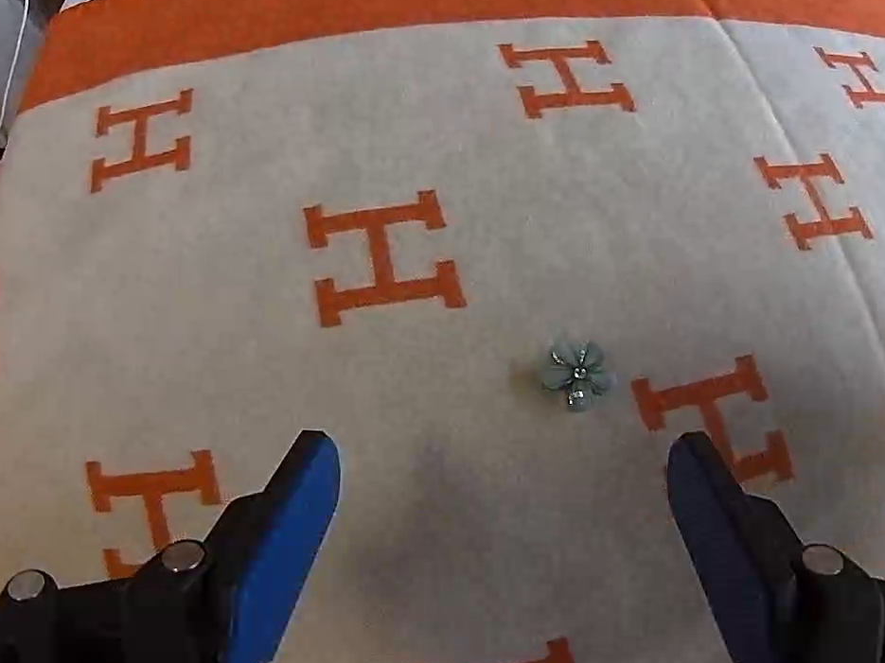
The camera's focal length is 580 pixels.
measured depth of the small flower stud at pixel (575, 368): 175 mm.
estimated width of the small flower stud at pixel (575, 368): 21 mm.
